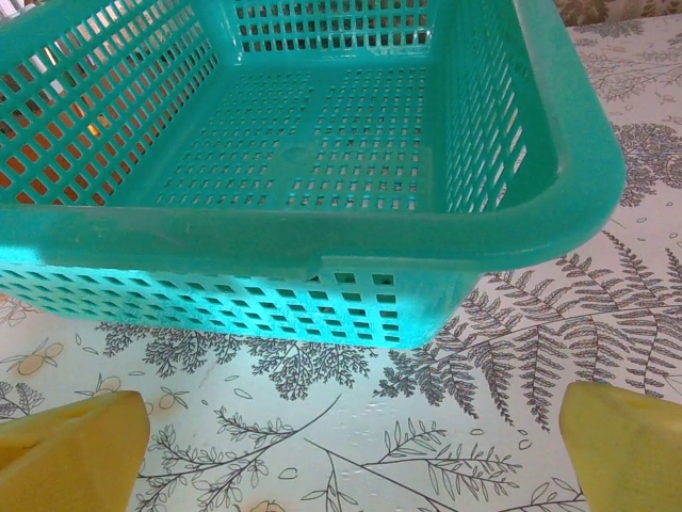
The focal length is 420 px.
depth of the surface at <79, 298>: 169 mm
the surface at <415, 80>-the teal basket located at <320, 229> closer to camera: The teal basket located at <320, 229>
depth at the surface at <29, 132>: 208 mm
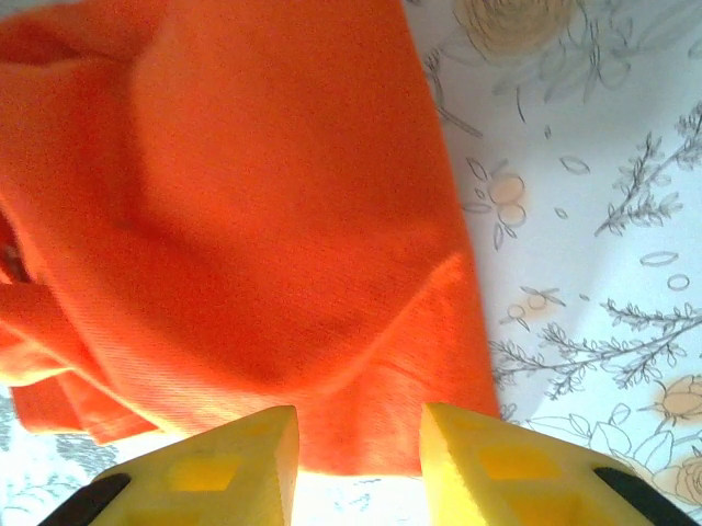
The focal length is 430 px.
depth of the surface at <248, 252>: 142 mm
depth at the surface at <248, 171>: 139 mm
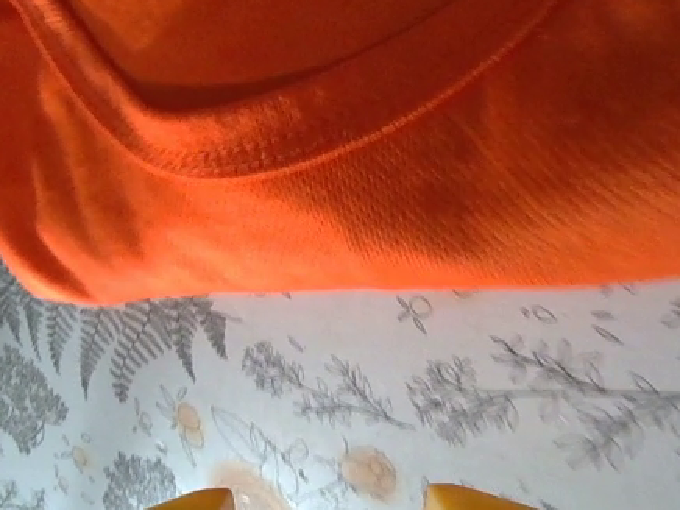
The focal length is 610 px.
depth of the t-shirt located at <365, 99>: 106 mm
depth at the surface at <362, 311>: 168 mm
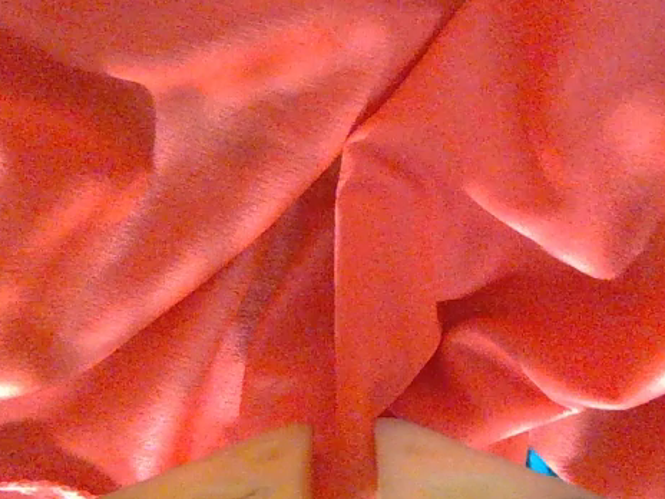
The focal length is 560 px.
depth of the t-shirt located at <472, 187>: 99 mm
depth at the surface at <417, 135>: 97 mm
